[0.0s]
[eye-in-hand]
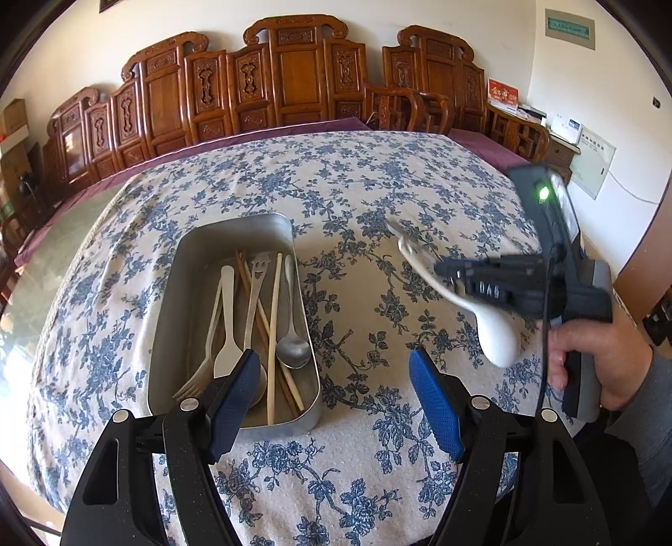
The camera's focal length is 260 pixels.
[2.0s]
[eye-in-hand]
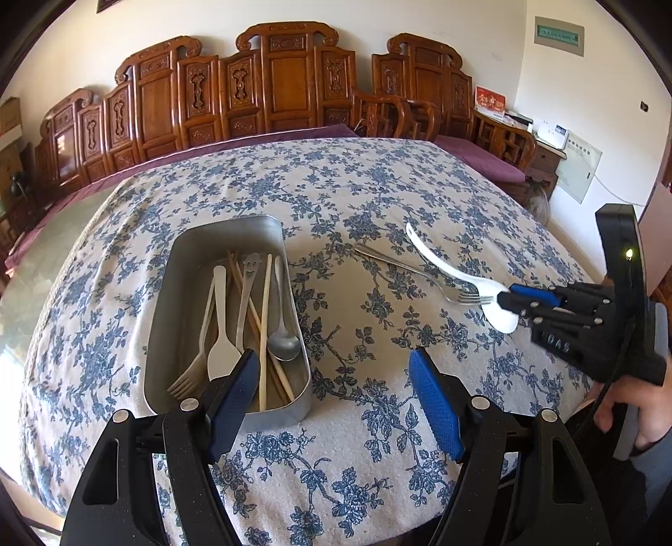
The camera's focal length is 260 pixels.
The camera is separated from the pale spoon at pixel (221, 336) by 212mm.
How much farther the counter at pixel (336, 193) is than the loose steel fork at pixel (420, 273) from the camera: 120mm.
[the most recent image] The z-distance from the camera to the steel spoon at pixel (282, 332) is 231mm.
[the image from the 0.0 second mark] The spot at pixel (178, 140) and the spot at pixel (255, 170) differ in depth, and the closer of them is the spot at pixel (255, 170).
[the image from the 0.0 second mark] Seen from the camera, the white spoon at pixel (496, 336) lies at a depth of 184mm.
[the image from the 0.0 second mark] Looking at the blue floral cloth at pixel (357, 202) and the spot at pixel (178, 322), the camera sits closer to the spot at pixel (178, 322).
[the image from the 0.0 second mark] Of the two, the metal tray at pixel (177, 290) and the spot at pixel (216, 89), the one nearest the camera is the metal tray at pixel (177, 290).
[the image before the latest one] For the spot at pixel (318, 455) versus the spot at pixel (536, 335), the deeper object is the spot at pixel (536, 335).
